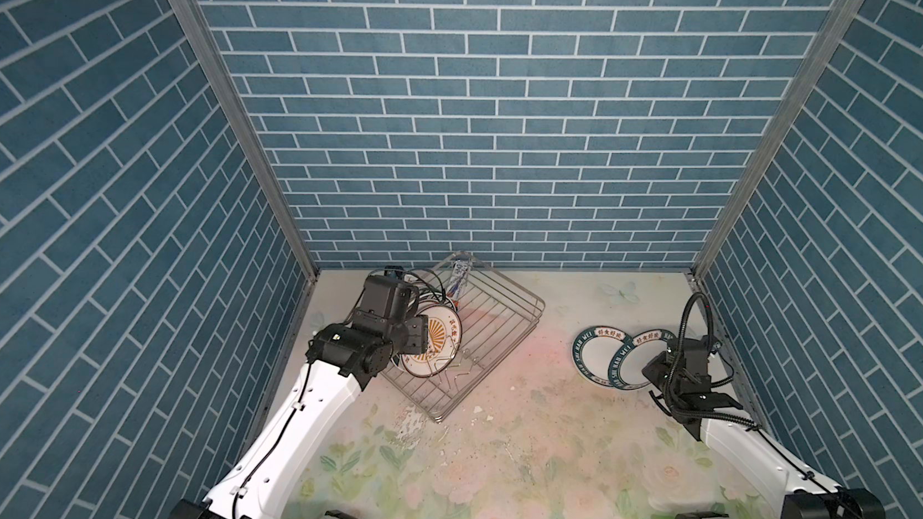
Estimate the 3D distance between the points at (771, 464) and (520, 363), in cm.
60.0
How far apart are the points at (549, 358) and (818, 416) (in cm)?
56.5
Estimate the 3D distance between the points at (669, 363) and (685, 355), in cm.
4.1
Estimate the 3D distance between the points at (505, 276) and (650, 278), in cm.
47.2
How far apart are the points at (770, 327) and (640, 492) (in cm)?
50.4
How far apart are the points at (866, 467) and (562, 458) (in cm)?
53.4
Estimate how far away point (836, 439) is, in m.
0.783
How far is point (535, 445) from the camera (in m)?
0.896
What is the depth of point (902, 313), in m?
0.658
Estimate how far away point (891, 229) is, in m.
0.675
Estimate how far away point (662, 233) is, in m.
1.172
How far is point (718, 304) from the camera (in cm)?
119.4
